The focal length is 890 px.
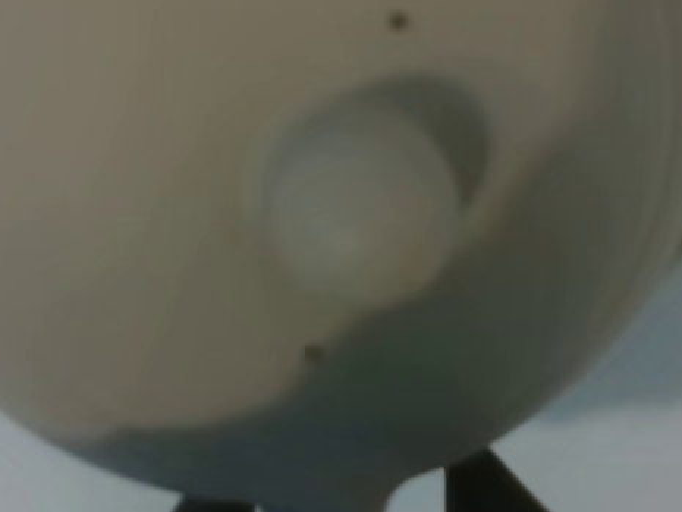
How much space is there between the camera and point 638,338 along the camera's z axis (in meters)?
0.154

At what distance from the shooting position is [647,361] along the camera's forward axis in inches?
6.12

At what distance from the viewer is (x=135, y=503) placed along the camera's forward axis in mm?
160

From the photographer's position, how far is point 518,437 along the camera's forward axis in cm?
16.0

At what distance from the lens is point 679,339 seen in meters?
0.154

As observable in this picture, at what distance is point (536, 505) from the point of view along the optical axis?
99 millimetres

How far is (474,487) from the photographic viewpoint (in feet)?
0.341

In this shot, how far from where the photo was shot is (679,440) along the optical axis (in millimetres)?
162

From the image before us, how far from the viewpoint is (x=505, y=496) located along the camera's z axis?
0.100 metres
